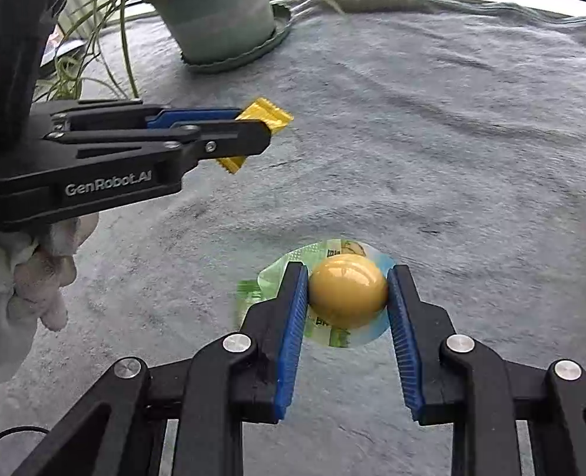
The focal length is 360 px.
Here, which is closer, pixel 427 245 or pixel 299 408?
pixel 299 408

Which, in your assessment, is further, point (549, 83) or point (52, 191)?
point (549, 83)

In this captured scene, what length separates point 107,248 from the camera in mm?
295

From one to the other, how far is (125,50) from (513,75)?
0.377m

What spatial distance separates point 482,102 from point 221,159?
0.214 meters

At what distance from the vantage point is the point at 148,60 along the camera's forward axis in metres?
0.479

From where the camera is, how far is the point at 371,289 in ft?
0.365

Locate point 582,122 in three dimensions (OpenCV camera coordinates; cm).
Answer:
(23.1, -8.5, 21.2)

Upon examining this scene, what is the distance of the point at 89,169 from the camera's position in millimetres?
112

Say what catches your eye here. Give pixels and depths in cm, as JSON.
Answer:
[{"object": "yellow packet", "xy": [261, 120], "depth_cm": 18.3}]

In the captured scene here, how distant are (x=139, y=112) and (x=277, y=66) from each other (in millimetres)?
218

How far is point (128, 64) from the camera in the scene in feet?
1.021

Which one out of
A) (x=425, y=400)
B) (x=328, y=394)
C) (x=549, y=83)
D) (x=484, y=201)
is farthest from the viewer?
(x=549, y=83)

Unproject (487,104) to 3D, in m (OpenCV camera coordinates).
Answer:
(0.158, -0.106, 0.251)

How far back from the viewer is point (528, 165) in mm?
212

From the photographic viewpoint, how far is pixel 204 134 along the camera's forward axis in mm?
165

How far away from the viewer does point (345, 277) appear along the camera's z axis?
0.112m

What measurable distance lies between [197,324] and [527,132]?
0.274 meters
